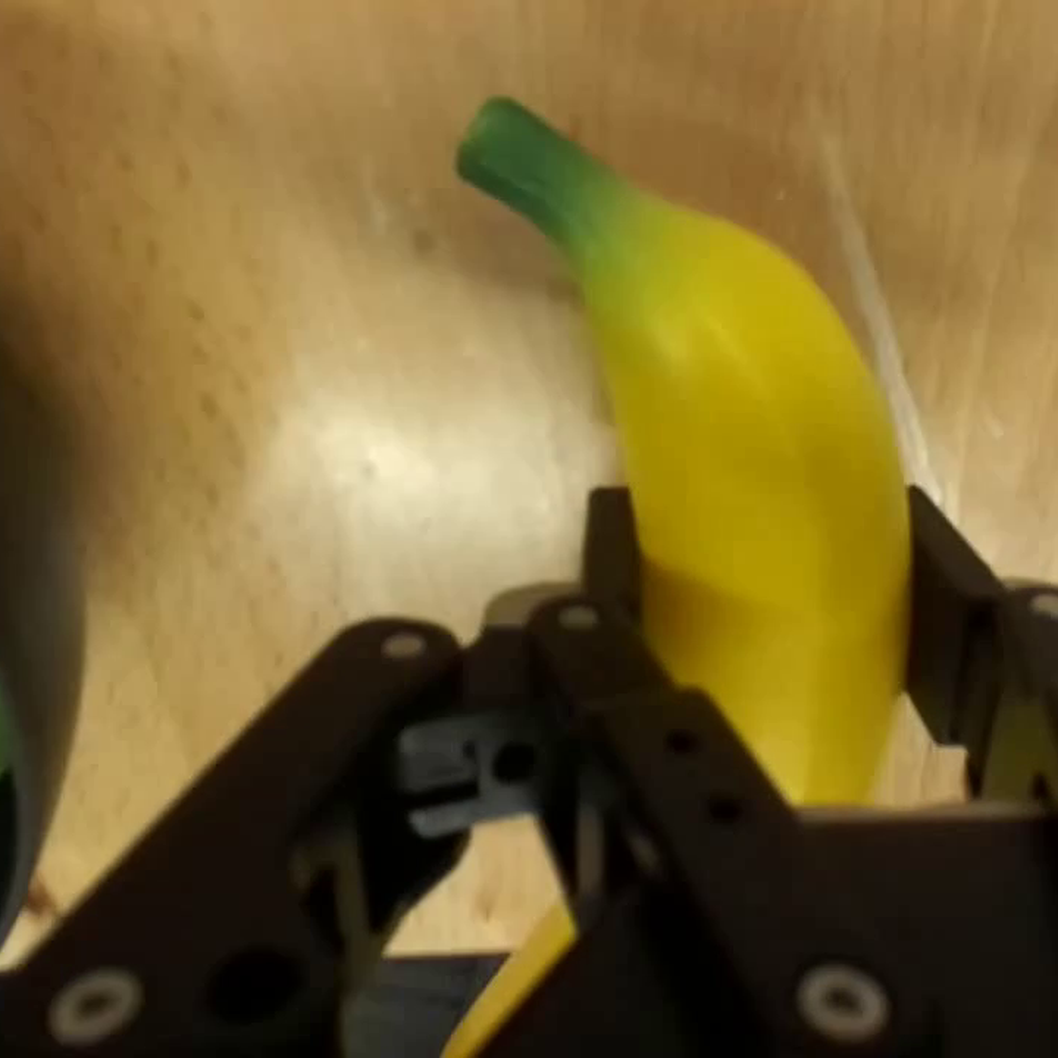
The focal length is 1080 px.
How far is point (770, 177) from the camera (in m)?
0.160
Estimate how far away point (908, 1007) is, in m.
0.066
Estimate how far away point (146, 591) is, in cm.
20.3
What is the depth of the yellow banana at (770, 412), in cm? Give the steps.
Physical size ≈ 3.4 cm
Edge pixels: (626, 470), (869, 373)
Size in the image = √((869 - 626)² + (470 - 373)²) = 262 px
Distance from the camera = focal length · physical size / size in the image = 1080 · 3.4 / 262 = 14.0 cm
